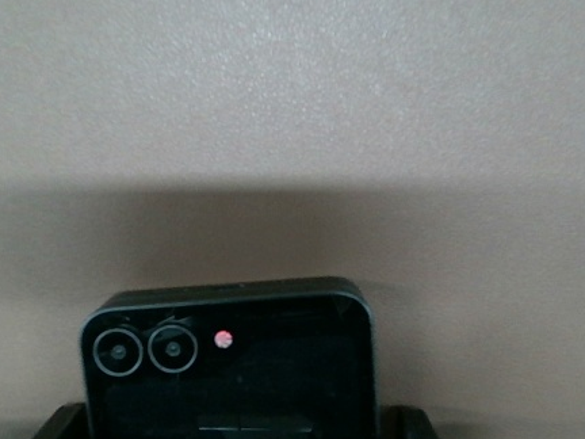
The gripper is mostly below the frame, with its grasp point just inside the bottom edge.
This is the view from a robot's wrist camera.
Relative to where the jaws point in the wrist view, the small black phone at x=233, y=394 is 0.024 m up.
